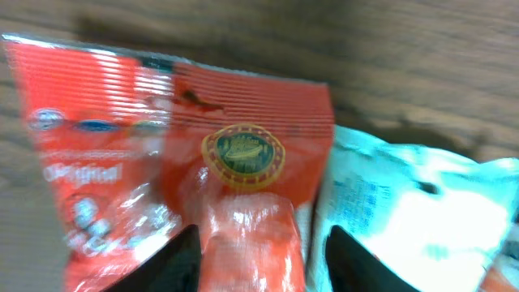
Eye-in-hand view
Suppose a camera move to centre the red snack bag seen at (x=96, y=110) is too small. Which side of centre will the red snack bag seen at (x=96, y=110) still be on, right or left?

left

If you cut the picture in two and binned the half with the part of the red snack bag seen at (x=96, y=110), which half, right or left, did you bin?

left

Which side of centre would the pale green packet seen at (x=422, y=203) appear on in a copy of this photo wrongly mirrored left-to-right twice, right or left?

right

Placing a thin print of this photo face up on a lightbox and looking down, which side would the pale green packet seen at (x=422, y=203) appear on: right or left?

right

